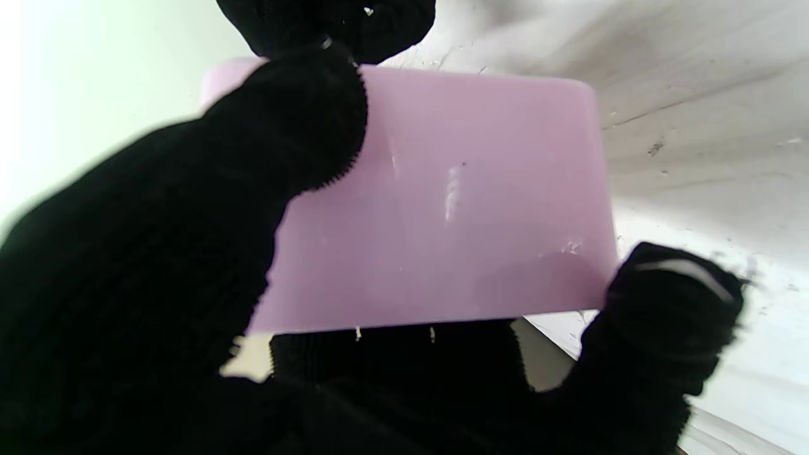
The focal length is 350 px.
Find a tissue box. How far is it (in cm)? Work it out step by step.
Pixel: (442, 209)
Edges: (416, 70), (435, 322)
Apparent span = sqrt((435 - 416)**2 + (322 - 70)**2) = 253 px
Physical span ~ 7.0 cm
Distance from the camera = focal length * physical span / apparent span = 350 * 7.0 / 253 = 9.7 cm
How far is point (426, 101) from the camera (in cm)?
9.5
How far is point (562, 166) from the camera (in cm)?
10.3
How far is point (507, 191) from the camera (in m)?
0.098
